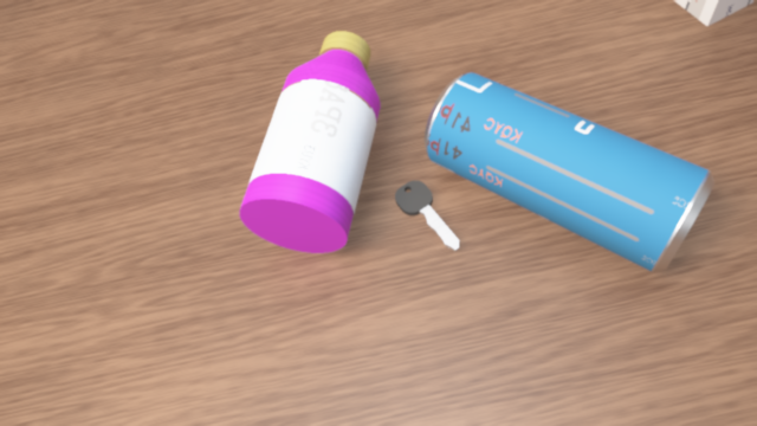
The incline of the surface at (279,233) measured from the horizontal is 90°.
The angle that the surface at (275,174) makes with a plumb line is 78°.
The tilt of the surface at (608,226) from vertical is 21°.
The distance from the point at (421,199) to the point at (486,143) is 2.2 inches.
